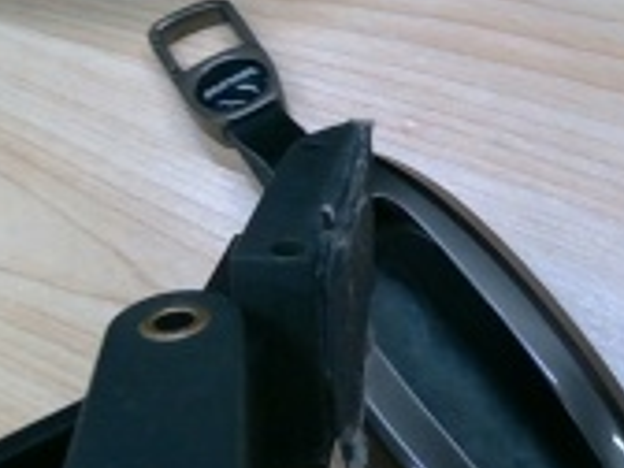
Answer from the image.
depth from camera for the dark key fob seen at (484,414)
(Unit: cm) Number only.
12.5
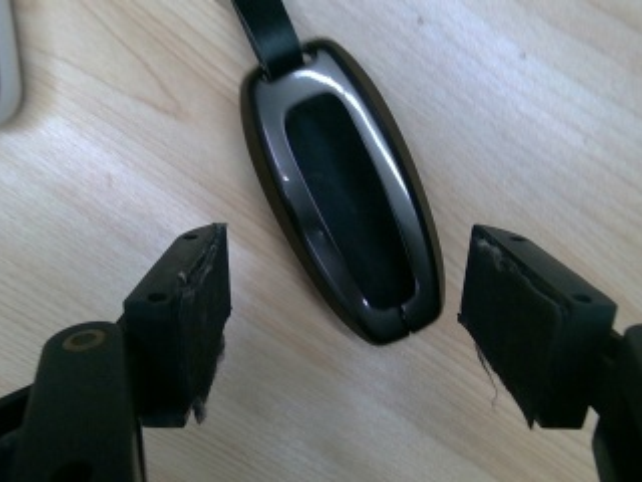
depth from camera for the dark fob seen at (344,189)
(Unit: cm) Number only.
12.1
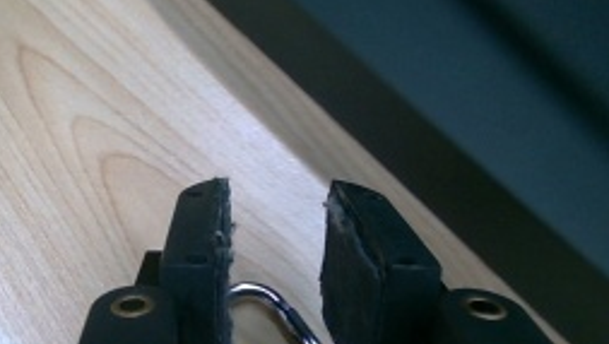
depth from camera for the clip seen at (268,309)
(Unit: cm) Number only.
12.7
